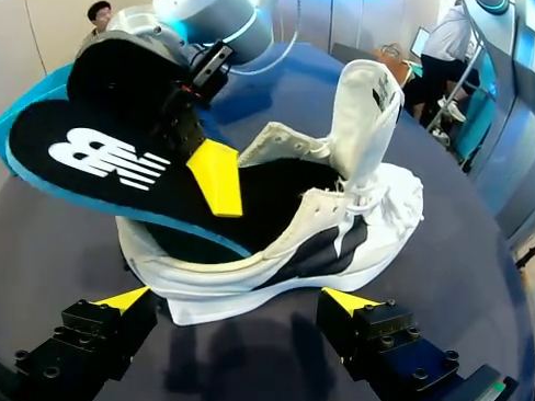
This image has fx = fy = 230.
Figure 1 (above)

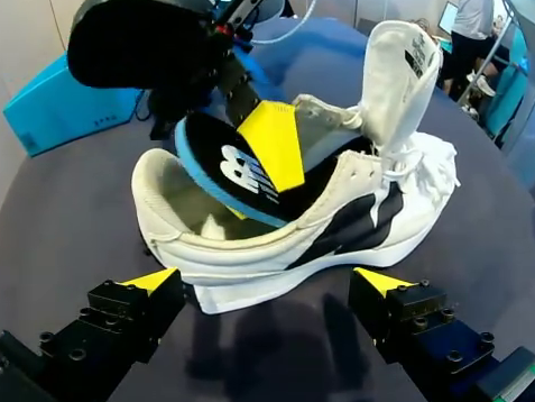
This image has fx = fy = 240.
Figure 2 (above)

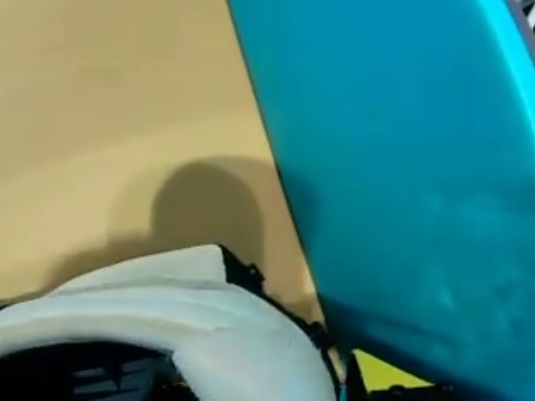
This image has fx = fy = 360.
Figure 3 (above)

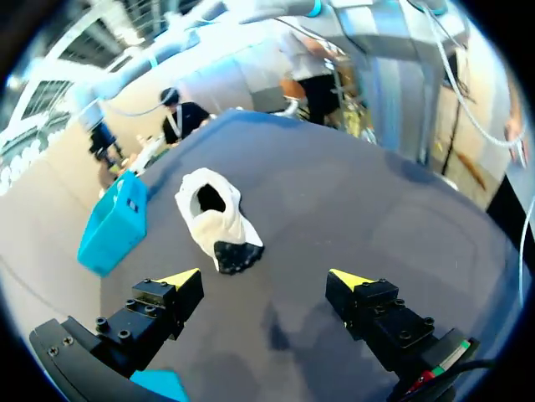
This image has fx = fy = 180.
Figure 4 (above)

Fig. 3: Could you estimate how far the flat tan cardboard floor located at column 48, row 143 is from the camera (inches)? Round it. 6
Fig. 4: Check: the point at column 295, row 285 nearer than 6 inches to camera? No
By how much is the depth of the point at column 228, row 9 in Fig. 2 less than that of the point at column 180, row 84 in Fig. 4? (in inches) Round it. 56
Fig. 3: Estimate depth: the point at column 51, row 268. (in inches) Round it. 6
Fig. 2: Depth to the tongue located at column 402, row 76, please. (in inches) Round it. 4
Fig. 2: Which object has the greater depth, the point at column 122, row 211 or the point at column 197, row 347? point at column 122, row 211
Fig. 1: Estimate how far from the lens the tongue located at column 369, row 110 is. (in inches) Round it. 5
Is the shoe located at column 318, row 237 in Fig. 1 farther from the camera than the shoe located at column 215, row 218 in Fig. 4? No
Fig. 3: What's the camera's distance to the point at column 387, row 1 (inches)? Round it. 3
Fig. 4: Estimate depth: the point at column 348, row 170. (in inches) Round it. 14
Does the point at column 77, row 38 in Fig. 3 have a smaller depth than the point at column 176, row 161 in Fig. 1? No
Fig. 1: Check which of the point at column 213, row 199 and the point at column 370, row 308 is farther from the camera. point at column 213, row 199
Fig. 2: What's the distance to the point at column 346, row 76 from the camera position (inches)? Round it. 16
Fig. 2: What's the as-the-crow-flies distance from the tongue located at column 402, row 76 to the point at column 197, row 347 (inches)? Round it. 9
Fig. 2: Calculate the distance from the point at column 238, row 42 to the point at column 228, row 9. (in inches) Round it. 1
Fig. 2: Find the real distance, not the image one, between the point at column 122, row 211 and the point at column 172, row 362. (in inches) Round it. 7
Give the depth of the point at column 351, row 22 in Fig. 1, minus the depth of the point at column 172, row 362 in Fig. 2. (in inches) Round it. 55
